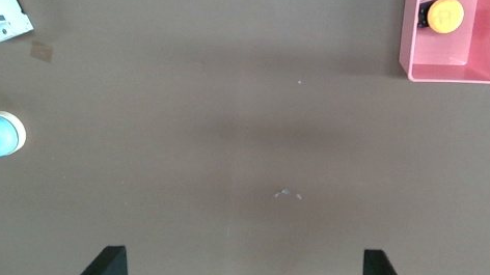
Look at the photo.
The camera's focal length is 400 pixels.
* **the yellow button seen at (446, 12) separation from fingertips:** 38.3 cm
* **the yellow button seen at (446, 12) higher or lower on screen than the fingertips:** higher
